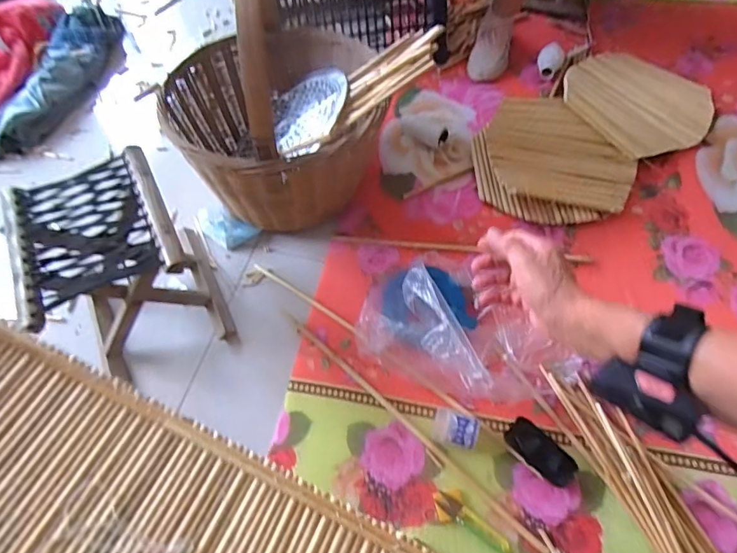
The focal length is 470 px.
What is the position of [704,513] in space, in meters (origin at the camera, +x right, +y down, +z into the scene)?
(0.480, 0.338, 0.680)

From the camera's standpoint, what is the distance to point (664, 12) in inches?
47.63

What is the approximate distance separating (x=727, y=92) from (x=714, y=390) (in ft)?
3.591

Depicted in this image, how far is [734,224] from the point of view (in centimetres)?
92.2

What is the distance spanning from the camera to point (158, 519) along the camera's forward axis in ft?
1.128

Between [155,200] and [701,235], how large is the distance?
38.10 inches

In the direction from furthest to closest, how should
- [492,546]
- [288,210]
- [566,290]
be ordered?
[288,210] → [492,546] → [566,290]

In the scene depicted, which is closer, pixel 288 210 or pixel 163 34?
pixel 288 210

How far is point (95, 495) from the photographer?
0.344 metres

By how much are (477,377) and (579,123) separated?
634 mm

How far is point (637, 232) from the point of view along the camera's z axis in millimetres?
919

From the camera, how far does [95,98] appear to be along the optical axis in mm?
1144

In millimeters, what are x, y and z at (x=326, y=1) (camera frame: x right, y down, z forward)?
(-91, -590, 1021)

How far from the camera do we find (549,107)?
3.388ft

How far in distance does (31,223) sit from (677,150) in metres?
1.177

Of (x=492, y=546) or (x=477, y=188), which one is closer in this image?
(x=492, y=546)

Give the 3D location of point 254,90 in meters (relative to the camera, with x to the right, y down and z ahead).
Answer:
(-0.161, -0.262, 0.667)

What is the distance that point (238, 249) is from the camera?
3.064ft

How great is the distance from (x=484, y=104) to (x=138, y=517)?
103.9 cm

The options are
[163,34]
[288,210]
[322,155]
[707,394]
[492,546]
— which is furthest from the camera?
[163,34]

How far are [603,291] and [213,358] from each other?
2.303 ft

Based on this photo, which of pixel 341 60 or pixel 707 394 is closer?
pixel 707 394

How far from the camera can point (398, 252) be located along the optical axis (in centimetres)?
91.8
